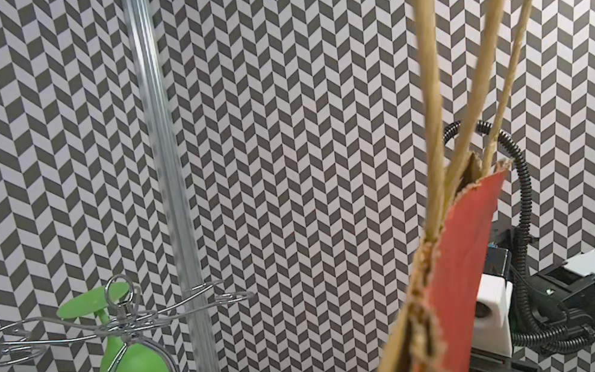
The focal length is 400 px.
Tell me how far into the scene point (133, 243) sits, measured from the camera. Answer in metres. Number only. -> 0.781
Please estimate how far point (335, 75) lies from point (133, 243). Answer in metres. Number only. -> 0.446
Report the point-to-point distance between point (370, 17) and point (263, 240). Answer in metres. Number only. -> 0.435
which one closer to camera, point (569, 286) or point (335, 75)? -> point (569, 286)
What's the distance from my viewpoint to point (370, 17)? Answer in metres. Number only. -> 0.706
Give me the range from the camera to point (17, 248). Answer in metres. Number only. -> 0.602
What is the depth value of point (263, 240)? Answer in metres. Number only. -> 0.836
